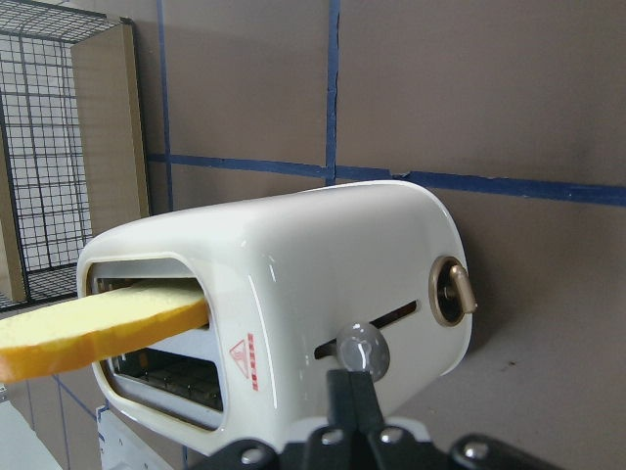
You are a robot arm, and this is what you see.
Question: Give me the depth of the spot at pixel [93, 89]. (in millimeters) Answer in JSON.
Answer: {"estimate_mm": 582}

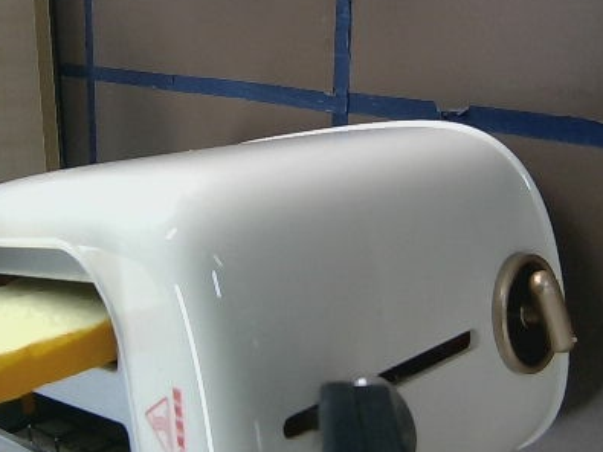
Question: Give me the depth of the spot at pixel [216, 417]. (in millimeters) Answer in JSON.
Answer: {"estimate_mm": 170}

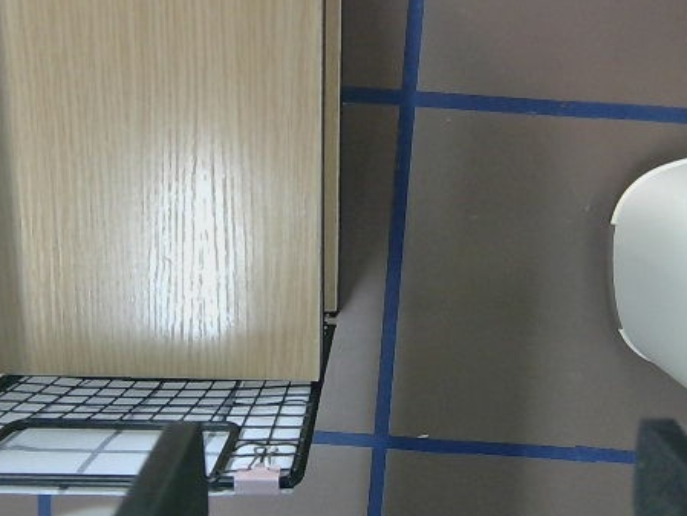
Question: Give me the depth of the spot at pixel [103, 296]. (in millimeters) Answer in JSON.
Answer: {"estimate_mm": 438}

